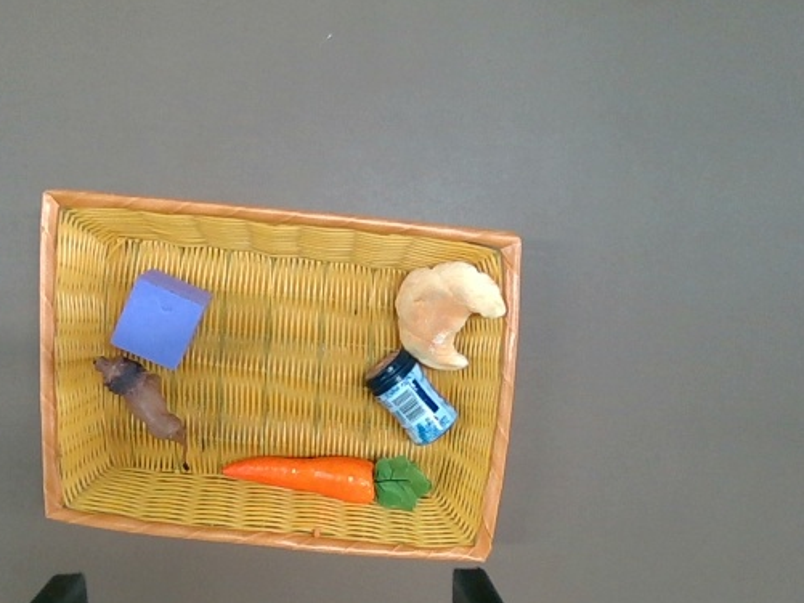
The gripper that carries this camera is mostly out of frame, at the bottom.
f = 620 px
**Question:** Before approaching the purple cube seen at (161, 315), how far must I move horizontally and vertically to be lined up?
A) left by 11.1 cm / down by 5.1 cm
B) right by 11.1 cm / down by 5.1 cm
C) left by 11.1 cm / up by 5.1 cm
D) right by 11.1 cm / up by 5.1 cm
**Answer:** C

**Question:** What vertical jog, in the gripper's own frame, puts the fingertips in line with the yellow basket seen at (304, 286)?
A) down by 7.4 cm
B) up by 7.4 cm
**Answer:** B

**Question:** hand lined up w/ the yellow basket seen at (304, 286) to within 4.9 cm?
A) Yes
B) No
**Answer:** B

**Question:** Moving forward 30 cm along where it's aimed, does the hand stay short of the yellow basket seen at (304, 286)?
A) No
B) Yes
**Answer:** B

